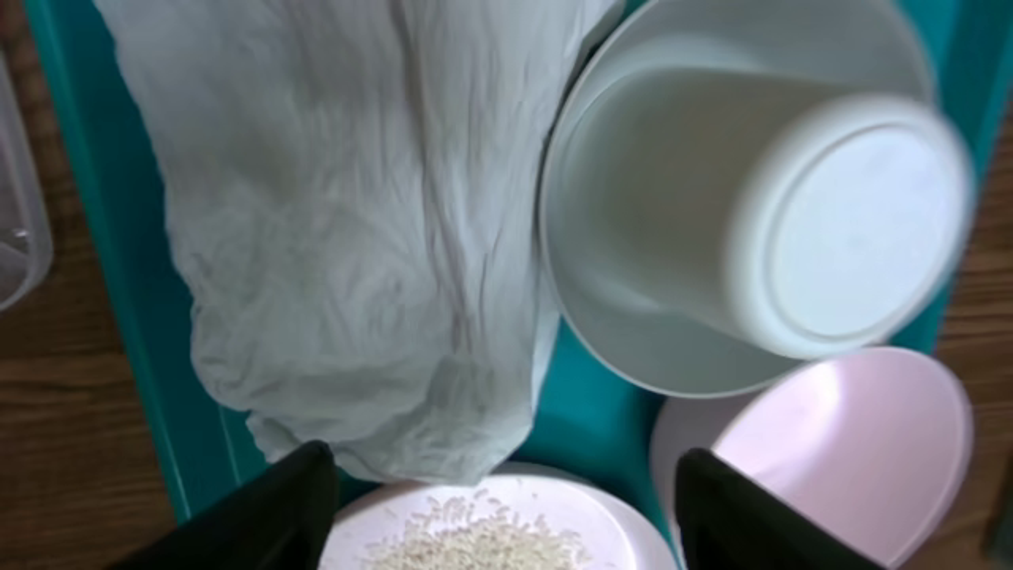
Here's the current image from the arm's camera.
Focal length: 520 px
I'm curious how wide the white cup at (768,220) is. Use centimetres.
5.4 cm.
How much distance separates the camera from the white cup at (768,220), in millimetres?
97 mm.
